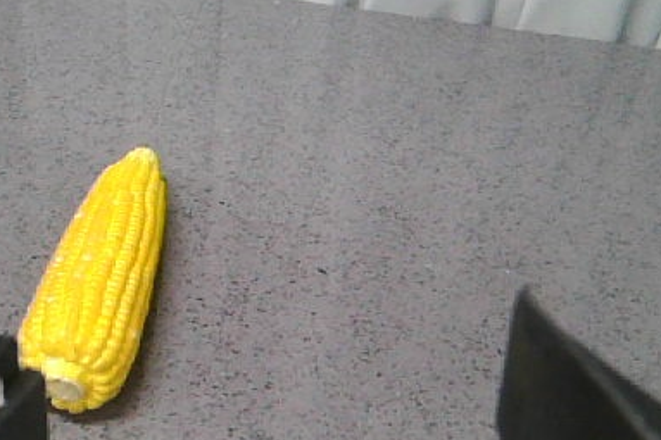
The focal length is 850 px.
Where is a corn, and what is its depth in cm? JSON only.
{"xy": [99, 278], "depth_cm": 38.3}
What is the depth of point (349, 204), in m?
0.528
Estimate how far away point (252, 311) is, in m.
0.444
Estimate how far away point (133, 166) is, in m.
0.474
